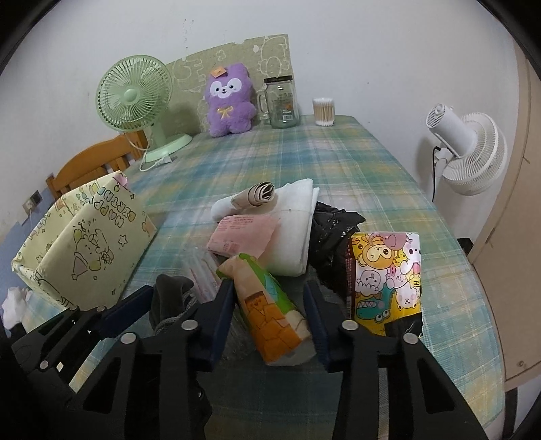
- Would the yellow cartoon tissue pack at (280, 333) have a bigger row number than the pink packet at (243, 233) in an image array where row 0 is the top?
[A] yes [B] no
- [A]
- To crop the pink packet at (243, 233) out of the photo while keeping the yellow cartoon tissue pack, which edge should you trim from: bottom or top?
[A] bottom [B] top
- [B]
